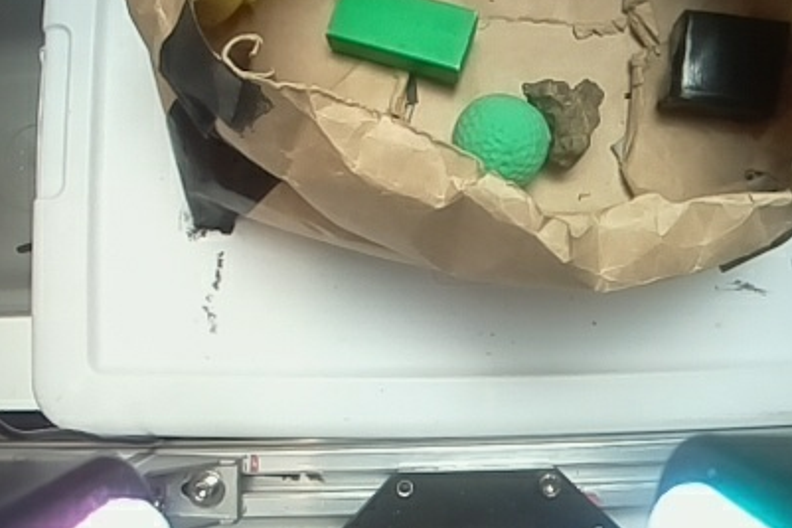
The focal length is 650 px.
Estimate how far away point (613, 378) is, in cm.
28.6
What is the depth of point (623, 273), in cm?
19.3
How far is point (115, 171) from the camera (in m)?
0.300
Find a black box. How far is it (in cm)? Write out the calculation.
Pixel: (725, 60)
Opposite edges: (668, 60), (782, 76)
Span in the image = sqrt((782 - 668)**2 + (76 - 60)**2) = 115 px
Actual span ~ 4.8 cm
Depth = focal length * actual span / span in the image = 650 * 4.8 / 115 = 27.1 cm
